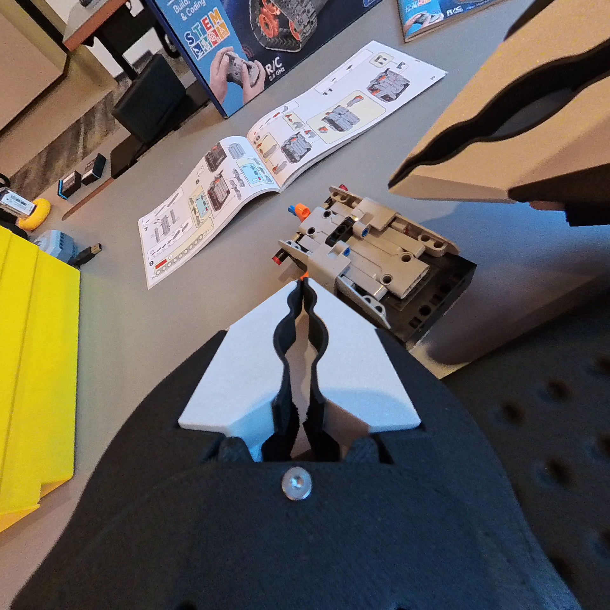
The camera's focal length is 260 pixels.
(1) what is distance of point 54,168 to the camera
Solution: around 2.982 m
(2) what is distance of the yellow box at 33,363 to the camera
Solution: around 0.239 m
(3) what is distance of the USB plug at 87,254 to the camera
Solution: around 0.352 m
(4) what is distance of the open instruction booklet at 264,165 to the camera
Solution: around 0.287 m
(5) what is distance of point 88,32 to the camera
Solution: around 1.046 m
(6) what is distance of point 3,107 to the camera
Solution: around 4.679 m
